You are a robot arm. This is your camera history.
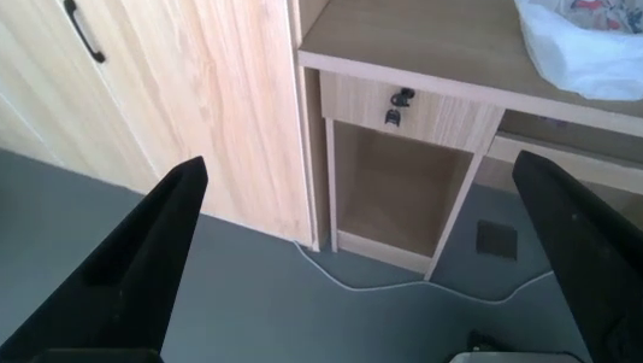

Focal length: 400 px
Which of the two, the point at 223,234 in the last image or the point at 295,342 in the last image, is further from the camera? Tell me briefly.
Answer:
It's the point at 223,234 in the last image.
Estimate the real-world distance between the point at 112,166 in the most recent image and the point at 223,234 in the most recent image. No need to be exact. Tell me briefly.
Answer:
36 centimetres
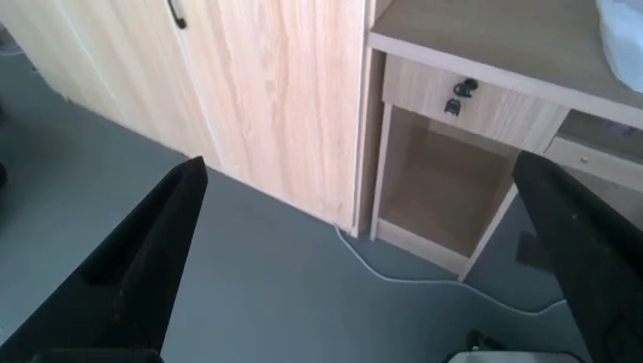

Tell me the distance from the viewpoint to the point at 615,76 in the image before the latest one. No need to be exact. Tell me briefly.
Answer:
Maybe 50 centimetres.
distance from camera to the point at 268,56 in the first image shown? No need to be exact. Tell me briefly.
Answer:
64 centimetres.
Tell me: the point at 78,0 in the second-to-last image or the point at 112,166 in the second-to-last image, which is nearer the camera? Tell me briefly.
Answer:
The point at 78,0 in the second-to-last image is in front.
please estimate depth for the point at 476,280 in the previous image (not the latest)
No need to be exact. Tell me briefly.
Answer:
Depth: 110 centimetres.
